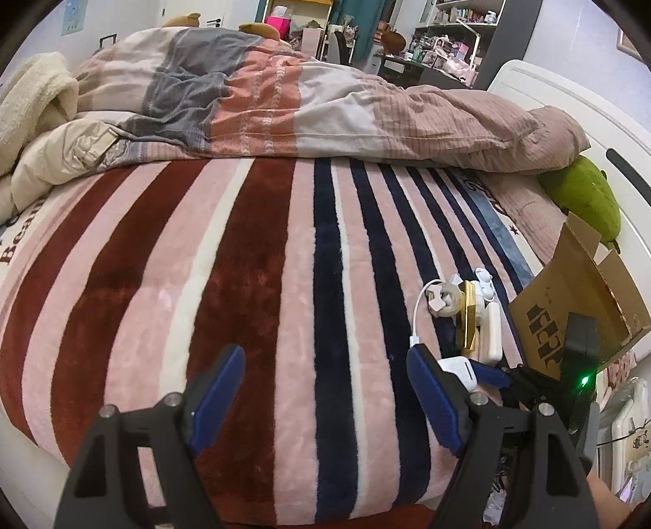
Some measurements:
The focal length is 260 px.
Given the blanket at <244, 288> and the bunched quilt at <307, 103>, return the one closer to the camera.
(A) the blanket (B) the bunched quilt
(A)
Tell me if the surface at <300, 200> is farther away than the surface at <214, 268>.
(A) No (B) Yes
(B)
Estimate, in the real 3D scene, the distance from the blanket at <244, 288> to the bunched quilt at <307, 103>.
(A) 0.22 m (B) 0.36 m
(B)
How far is the surface at <514, 328> from the surface at <507, 123>?
(A) 0.86 m (B) 0.45 m
(B)
Would you say the surface at <234, 200> lies more than 0.2 m from where the camera is?
(A) Yes (B) No
(A)
The surface at <293, 248> — depth?
(A) 0.45 m (B) 0.29 m
(B)
Find the distance between the surface at <290, 308> and the camera.
(A) 0.23 m (B) 0.12 m
(A)
Of the two, the surface at <507, 123> and the surface at <514, 328>, which is closest to the camera?
(A) the surface at <507, 123> (B) the surface at <514, 328>
(B)
